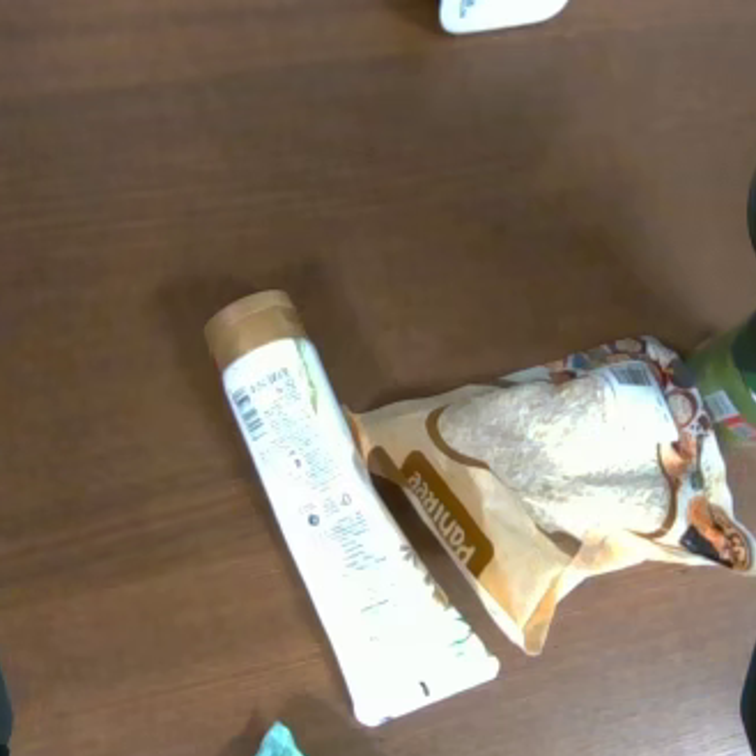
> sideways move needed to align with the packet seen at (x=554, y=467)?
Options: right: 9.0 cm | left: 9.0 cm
right: 9.0 cm
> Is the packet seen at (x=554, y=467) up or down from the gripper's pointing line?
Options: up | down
down
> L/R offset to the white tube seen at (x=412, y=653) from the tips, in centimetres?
right: 1.4 cm
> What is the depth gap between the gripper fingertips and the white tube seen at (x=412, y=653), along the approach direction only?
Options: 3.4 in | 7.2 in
7.2 in
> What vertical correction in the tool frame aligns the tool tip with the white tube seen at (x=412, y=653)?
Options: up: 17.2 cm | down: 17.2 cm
down: 17.2 cm
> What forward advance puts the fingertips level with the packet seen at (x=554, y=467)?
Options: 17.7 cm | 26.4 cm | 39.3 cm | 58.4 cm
26.4 cm
